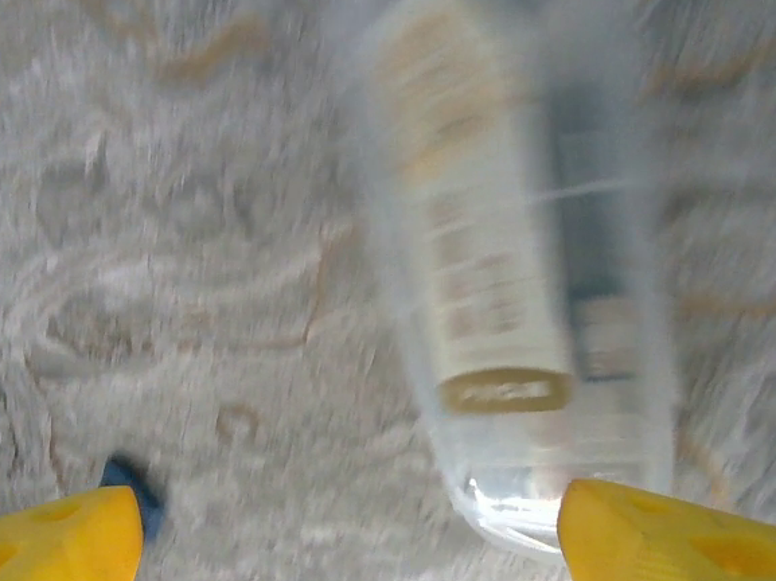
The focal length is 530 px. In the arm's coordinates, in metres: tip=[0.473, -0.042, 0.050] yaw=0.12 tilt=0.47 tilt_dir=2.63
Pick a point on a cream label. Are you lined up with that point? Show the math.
Cream label: at (521, 257)
Spot straight below the gripper: (403, 441)
Error right in the picture ≈ 0.025 m
Error up in the picture ≈ 0.042 m
Picture right, in the arm's axes = (cos(yaw), sin(yaw)) = (cos(0.12), sin(0.12)) = (0.993, 0.120)
Picture up, in the arm's axes = (-sin(yaw), cos(yaw)) = (-0.120, 0.993)
Move = error right × picture right + error up × picture up = 0.025 × (0.993, 0.120) + 0.042 × (-0.120, 0.993) = (0.020, 0.045) m
Goal = tip + move = (0.473, -0.042) + (0.020, 0.045) = (0.493, 0.003) m
Length of the move = √(0.020² + 0.045²) = 0.049 m
Lined up (within 0.02 m)? 0.049 ≥ 0.02, so no
